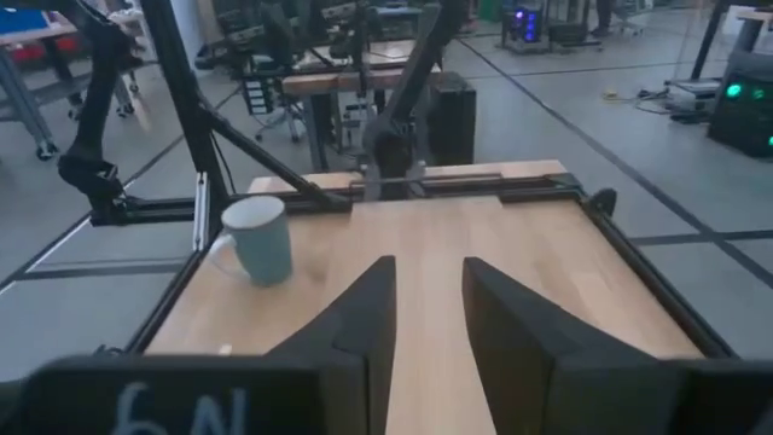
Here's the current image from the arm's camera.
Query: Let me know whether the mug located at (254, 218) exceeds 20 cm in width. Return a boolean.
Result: False
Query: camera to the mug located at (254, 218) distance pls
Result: 57.0 cm.
